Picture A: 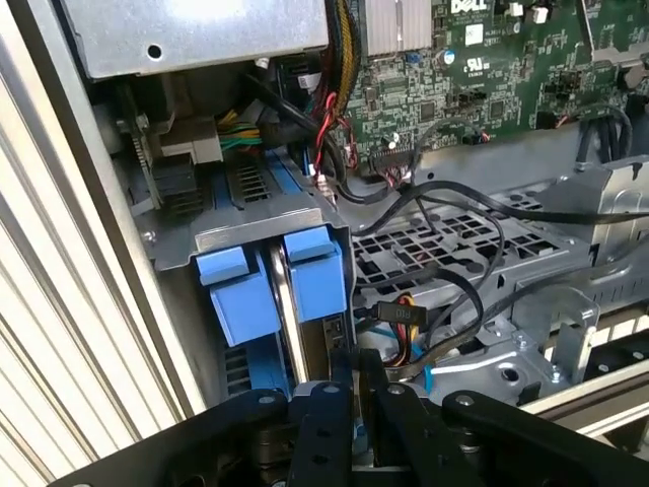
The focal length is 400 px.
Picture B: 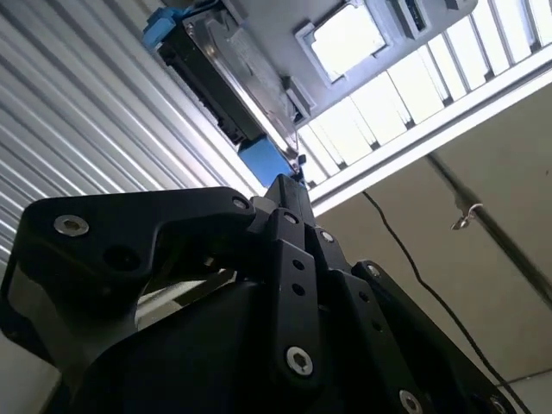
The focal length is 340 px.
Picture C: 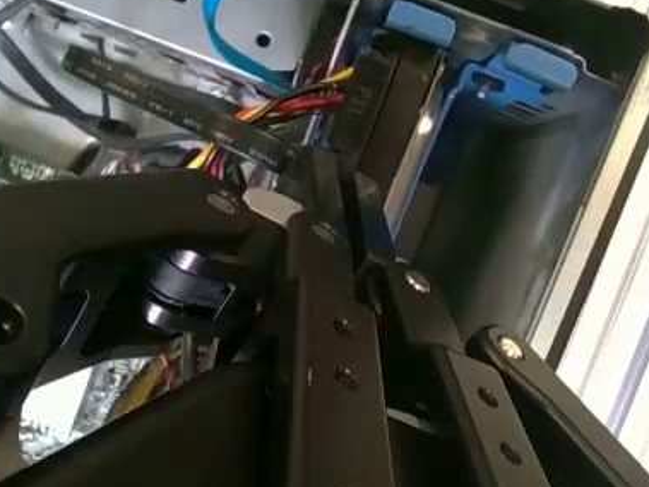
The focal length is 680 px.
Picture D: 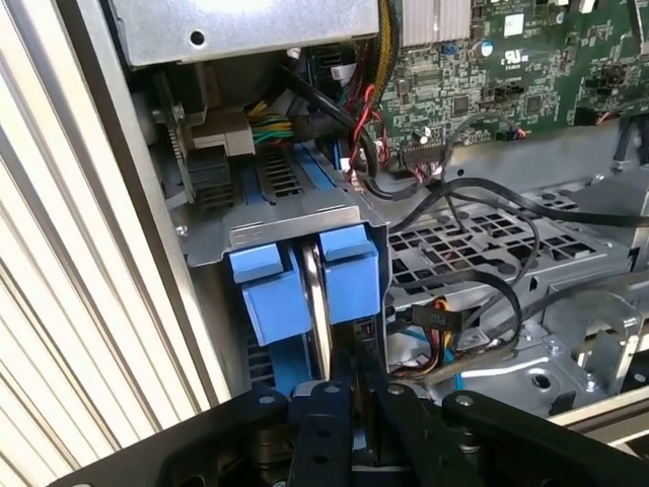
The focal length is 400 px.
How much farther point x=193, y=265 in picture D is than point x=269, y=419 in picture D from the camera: 3.4 centimetres.
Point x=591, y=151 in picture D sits 33.4 centimetres from the camera.
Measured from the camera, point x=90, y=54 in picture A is 9.7 centimetres away.
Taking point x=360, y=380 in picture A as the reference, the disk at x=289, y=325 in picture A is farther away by 3.3 centimetres.
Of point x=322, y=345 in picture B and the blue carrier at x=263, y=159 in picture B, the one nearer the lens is point x=322, y=345 in picture B.
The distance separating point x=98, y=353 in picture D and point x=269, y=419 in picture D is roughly 29.2 centimetres.
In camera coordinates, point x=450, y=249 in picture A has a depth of 29.2 centimetres.
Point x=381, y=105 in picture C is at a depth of 16.9 centimetres.
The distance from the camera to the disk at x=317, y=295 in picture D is 15.5 centimetres.
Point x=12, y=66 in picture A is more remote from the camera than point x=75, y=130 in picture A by 13.1 centimetres.
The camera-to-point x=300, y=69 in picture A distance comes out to 23.6 centimetres.
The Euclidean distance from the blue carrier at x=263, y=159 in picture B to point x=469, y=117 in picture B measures 25.3 centimetres.
